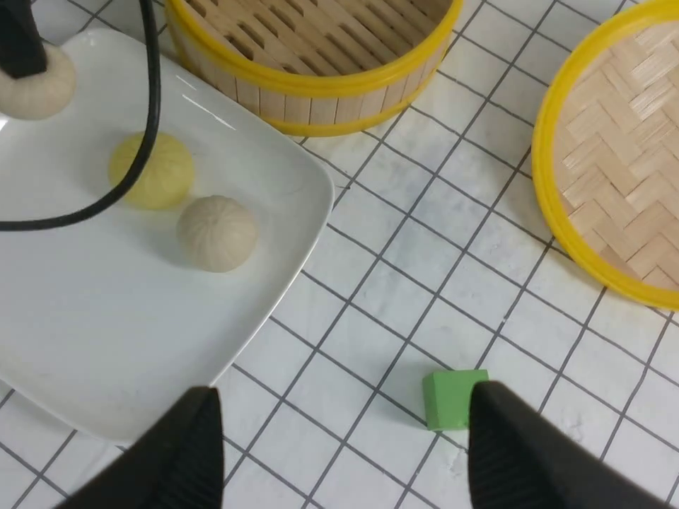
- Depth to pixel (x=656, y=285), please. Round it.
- 45 cm
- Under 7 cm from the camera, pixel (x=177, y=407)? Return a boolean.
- False
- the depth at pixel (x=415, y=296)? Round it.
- 45 cm
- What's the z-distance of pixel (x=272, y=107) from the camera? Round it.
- 46 cm
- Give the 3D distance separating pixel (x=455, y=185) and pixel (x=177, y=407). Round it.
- 40 cm
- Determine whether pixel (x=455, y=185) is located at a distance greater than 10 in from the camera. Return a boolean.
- True
